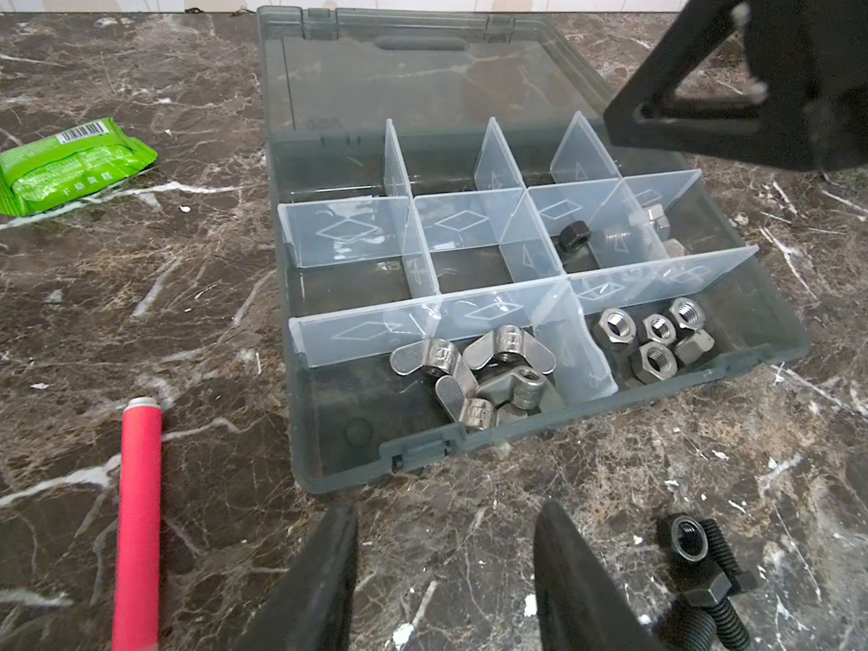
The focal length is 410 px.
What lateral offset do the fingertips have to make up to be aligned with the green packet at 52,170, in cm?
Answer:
Something like 23.5 cm to the left.
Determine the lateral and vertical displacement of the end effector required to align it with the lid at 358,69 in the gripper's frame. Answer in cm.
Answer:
It's 7.5 cm to the left and 8.9 cm up.
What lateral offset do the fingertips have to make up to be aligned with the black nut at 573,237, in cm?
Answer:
Something like 9.5 cm to the right.
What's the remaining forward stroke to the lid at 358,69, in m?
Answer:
Roughly 0.363 m ahead of the tips.
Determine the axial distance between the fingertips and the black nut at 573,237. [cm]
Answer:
Estimated 21.9 cm.
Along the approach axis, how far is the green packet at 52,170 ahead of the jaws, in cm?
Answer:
19.5 cm or so.
